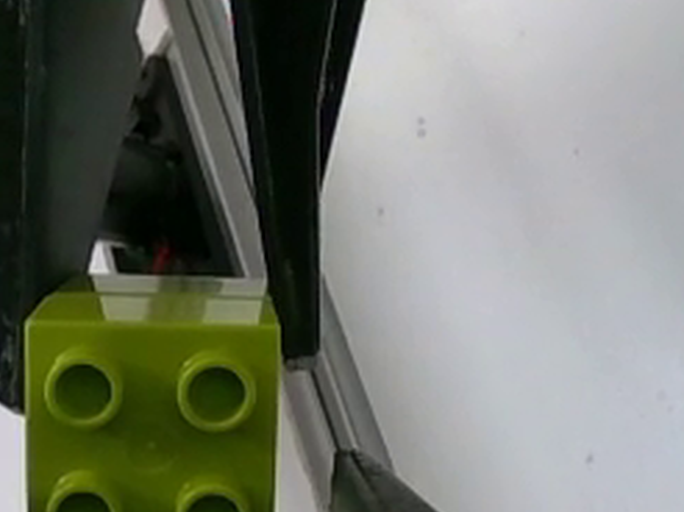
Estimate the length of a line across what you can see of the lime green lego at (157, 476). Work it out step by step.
Real span: about 3.1 cm
Endpoints: (28, 473), (272, 480)
Span in the image = sqrt((272 - 28)^2 + (480 - 473)^2) = 244 px
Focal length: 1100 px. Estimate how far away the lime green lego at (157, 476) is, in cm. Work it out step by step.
Distance from the camera = focal length * real span / span in the image = 1100 * 3.1 / 244 = 14.0 cm
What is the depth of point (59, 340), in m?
0.135
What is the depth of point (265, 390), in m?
0.134
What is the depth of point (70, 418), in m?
0.133
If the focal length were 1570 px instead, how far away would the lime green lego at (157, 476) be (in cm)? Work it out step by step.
Distance from the camera = focal length * real span / span in the image = 1570 * 3.1 / 244 = 19.9 cm
